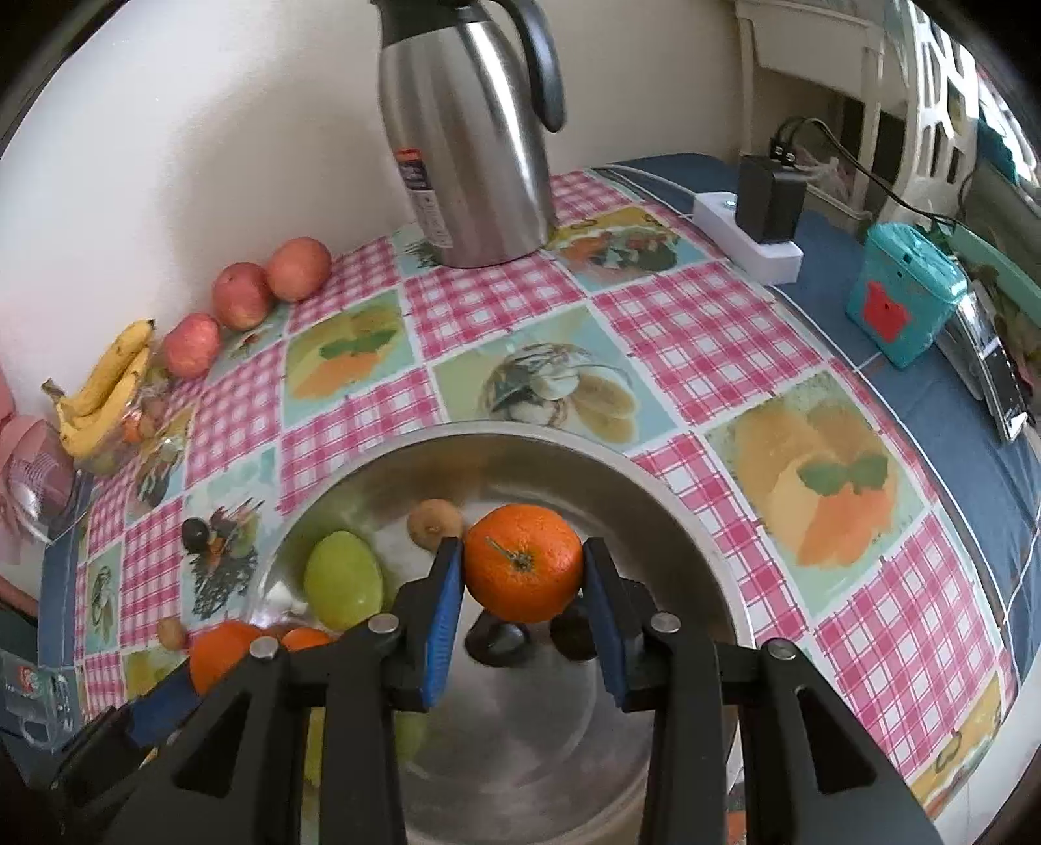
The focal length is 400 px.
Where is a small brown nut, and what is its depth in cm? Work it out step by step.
Location: (431, 520)
Edges: (410, 535), (458, 510)
Apparent size = sqrt((458 - 410)**2 + (535 - 510)**2) = 54 px
Real size ~ 2.6 cm
Depth = focal length * real size / apparent size = 400 * 2.6 / 54 = 19.3 cm
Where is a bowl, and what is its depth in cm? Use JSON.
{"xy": [529, 755], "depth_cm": 13.5}
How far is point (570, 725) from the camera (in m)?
0.140
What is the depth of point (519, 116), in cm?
22.4
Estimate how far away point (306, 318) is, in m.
0.335
